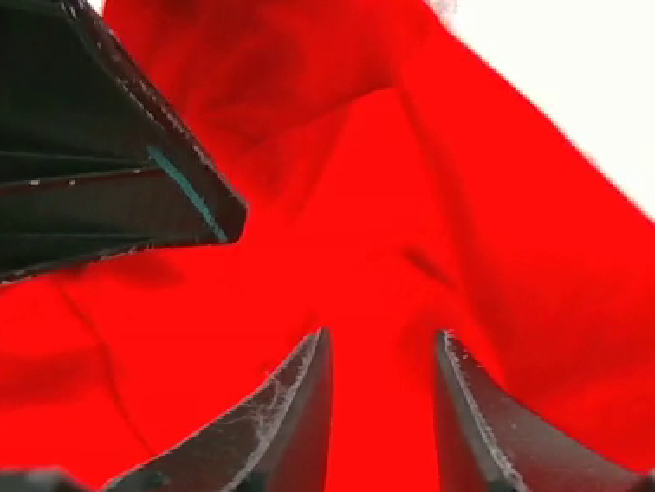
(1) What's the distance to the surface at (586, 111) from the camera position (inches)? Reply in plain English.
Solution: Maybe 8.0 inches.
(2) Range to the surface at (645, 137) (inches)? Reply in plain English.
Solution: Estimated at 7.8 inches.
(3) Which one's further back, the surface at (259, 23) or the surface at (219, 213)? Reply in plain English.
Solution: I think the surface at (259, 23).
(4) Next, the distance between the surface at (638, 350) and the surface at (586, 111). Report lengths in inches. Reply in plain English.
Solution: approx 2.9 inches
